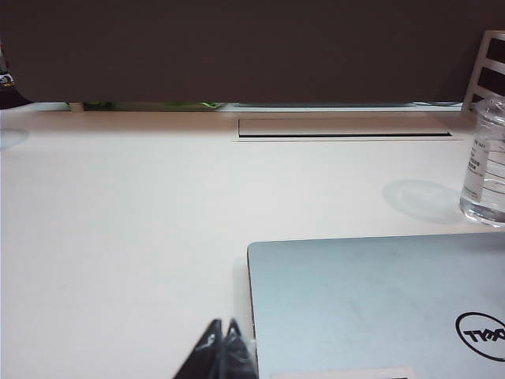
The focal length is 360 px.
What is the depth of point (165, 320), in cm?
27.9
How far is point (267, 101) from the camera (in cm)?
70.8
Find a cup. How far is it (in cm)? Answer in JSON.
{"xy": [485, 162], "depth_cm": 36.9}
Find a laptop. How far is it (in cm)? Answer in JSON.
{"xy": [379, 303], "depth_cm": 27.0}
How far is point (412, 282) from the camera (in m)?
0.29
